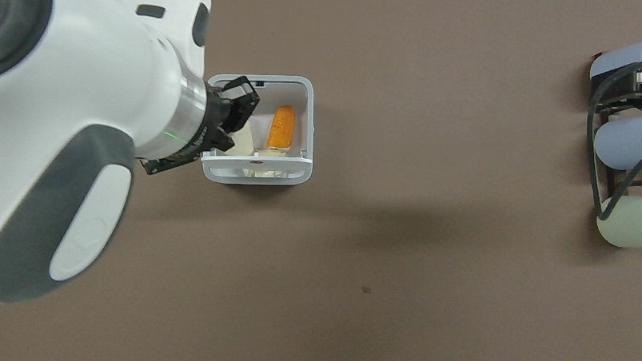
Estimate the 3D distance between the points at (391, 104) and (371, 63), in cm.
7.5
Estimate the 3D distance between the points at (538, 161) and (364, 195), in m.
0.289
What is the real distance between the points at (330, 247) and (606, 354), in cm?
45.3
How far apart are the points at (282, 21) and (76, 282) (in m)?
0.528
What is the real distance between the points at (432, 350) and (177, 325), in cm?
39.4
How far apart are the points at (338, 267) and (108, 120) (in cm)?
62.2
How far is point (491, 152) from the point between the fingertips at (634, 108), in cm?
31.5
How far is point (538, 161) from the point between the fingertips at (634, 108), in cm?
31.9
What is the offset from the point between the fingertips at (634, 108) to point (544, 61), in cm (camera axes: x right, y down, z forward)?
6.6, -9.2, 32.1
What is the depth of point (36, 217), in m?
0.273
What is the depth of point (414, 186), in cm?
87.5
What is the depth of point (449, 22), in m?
0.909
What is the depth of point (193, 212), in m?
0.859
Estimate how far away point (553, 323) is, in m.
0.850
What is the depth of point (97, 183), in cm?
29.1
